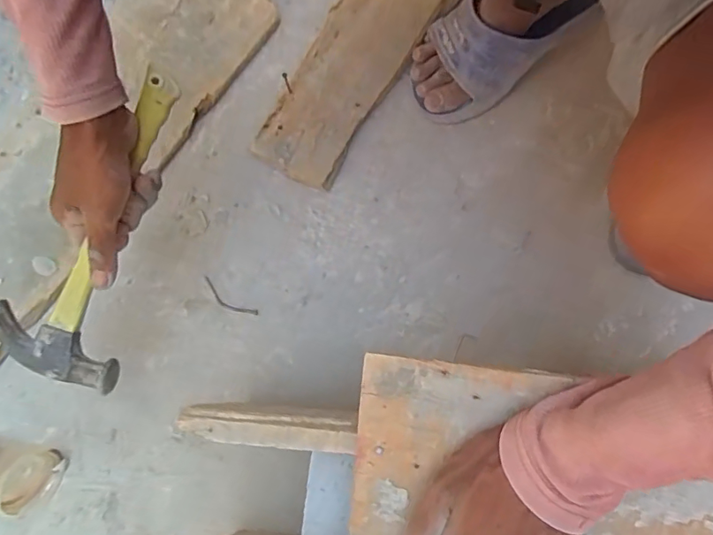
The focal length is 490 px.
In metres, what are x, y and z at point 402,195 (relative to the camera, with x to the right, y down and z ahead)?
(0.057, -0.082, 0.583)

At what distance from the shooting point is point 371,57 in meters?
0.60

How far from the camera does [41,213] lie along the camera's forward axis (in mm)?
592

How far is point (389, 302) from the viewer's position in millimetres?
552

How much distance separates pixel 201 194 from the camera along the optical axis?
60.6 centimetres

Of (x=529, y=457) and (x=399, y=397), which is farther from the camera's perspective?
(x=399, y=397)

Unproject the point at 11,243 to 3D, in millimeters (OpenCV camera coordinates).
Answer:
(-380, -23, 586)

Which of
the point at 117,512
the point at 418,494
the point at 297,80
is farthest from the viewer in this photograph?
the point at 297,80

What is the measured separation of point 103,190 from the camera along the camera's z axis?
41.5cm

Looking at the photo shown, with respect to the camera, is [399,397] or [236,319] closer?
[399,397]

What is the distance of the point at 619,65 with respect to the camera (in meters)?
0.37

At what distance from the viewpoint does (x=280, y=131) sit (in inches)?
23.57

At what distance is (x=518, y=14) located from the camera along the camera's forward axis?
1.776 ft

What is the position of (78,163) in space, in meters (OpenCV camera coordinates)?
(-0.213, -0.078, 0.409)

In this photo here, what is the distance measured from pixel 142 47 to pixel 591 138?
0.54 m

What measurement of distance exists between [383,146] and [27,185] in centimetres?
40.6

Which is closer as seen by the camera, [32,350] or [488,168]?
[32,350]

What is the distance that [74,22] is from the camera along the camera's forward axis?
0.37 m

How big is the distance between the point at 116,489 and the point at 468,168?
0.52m

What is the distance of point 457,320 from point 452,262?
2.68 inches

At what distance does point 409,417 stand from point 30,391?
1.464ft

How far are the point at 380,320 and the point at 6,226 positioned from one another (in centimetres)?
43.1

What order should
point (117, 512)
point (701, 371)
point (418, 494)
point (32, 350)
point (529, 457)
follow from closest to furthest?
point (701, 371) → point (529, 457) → point (418, 494) → point (32, 350) → point (117, 512)
